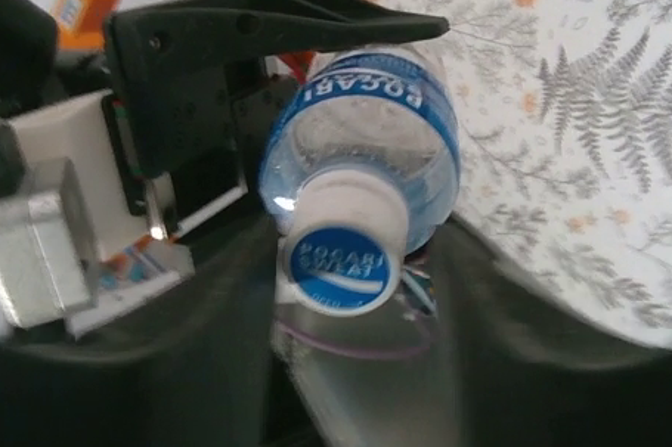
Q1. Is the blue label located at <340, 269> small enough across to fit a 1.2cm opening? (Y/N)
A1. N

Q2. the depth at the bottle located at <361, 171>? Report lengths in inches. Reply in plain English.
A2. The distance between the lens and the bottle located at <361, 171> is 6in.

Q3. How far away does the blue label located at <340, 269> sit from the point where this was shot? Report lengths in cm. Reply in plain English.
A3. In this image, the depth of the blue label located at <340, 269> is roughly 14cm.

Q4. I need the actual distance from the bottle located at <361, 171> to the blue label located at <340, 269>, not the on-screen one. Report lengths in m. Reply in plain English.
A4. The straight-line distance between the bottle located at <361, 171> and the blue label located at <340, 269> is 0.03m.

